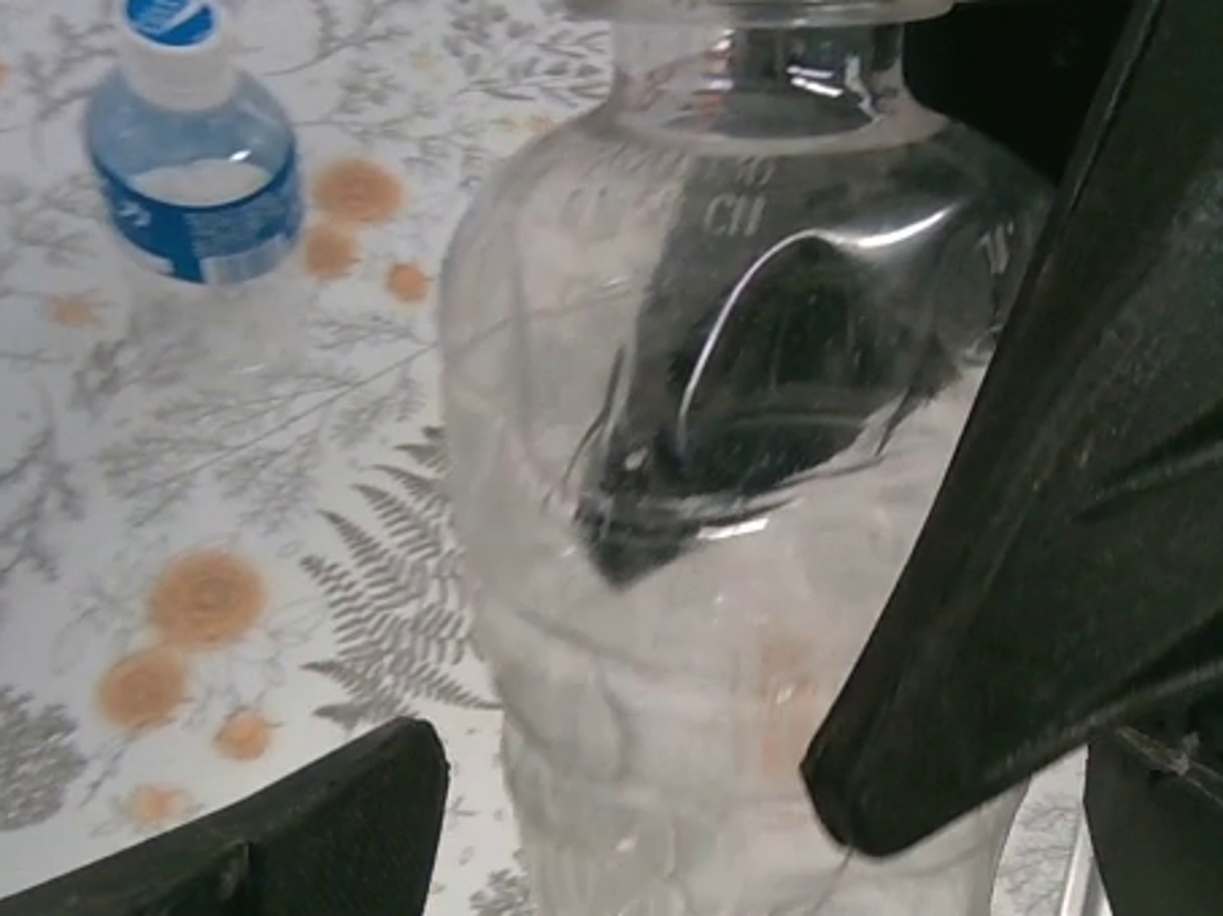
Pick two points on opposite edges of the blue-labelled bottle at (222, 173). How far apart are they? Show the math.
Real span ≈ 6.1 cm
Edges: (103, 191), (298, 163)
Apparent span = √((298 - 103)² + (191 - 163)²) = 197 px
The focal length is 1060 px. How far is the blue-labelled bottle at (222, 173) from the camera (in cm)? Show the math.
Distance from the camera = focal length · real span / apparent span = 1060 · 6.1 / 197 = 32.8 cm
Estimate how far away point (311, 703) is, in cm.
39.9
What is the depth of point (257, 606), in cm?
40.7
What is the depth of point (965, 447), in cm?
8.7
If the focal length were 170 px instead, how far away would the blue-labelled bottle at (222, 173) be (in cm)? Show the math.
Distance from the camera = focal length · real span / apparent span = 170 · 6.1 / 197 = 5.3 cm
